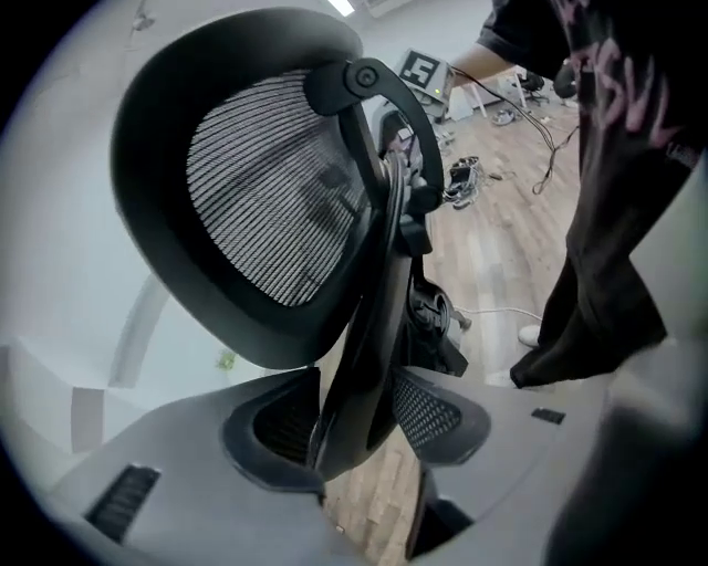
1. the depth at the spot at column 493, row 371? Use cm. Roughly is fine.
69 cm.
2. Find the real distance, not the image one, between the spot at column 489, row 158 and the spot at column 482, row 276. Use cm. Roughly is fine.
169 cm.
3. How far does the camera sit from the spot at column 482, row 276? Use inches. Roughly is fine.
39 in.
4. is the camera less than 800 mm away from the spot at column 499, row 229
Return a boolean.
False
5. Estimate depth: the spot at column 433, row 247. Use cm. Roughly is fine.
139 cm.
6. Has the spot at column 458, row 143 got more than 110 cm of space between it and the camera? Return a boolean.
True
